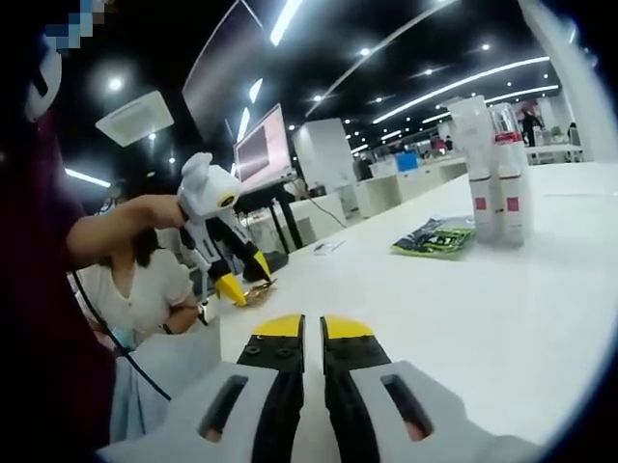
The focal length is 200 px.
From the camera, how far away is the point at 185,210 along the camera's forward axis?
23.9 centimetres

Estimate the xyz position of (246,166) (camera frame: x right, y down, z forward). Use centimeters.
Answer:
(-25.9, -23.7, 74.4)

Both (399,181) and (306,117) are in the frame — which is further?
(306,117)

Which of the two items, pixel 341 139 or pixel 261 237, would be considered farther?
pixel 341 139

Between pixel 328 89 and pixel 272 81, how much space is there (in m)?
1.208

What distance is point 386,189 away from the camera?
3.452 metres

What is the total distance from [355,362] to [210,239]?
24.4 cm

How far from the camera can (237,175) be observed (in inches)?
31.78

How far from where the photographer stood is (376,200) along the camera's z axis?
135.87 inches

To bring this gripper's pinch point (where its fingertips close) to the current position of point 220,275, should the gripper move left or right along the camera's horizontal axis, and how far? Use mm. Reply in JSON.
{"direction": "left", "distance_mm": 130}

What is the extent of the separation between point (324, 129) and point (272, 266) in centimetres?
491.1

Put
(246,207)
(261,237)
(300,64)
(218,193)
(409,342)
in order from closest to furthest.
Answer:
(409,342)
(218,193)
(246,207)
(261,237)
(300,64)

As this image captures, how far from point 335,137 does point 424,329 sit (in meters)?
5.132

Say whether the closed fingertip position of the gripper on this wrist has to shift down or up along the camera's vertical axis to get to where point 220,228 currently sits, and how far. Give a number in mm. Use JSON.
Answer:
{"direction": "up", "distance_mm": 54}

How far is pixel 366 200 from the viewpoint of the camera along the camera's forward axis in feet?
11.508

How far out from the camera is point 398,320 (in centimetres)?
14.7

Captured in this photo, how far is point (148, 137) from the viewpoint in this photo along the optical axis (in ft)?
7.570

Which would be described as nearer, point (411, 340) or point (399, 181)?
point (411, 340)

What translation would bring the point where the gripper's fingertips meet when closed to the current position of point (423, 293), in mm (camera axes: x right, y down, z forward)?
(93, 8, 39)

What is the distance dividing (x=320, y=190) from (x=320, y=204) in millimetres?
2650

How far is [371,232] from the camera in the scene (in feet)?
1.363

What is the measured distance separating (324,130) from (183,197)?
4.976 meters

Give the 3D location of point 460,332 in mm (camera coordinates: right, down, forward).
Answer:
(104, 75, 103)

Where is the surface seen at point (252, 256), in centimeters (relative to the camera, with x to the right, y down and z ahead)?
(-9.3, 4.5, 30.1)

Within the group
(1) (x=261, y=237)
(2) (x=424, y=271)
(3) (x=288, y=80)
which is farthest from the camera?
(3) (x=288, y=80)

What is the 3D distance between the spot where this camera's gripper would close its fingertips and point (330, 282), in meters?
0.135

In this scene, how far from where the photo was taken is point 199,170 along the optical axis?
0.220 m
